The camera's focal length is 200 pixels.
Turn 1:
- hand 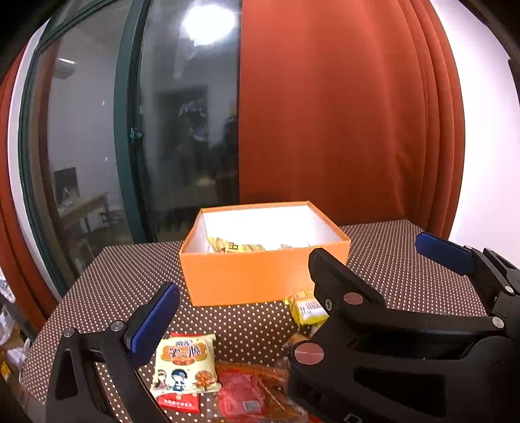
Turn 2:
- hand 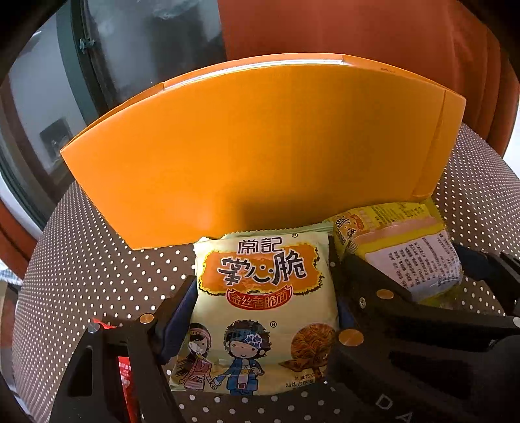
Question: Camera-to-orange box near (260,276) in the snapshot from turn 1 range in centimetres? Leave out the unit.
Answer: 32.1

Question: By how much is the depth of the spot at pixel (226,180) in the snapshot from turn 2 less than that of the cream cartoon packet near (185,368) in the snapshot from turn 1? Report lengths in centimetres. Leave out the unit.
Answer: 9.5

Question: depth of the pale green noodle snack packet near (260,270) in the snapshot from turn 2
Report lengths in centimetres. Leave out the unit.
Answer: 9.3

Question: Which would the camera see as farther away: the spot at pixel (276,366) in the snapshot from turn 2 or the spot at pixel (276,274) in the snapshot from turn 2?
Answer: spot at pixel (276,274) in the snapshot from turn 2

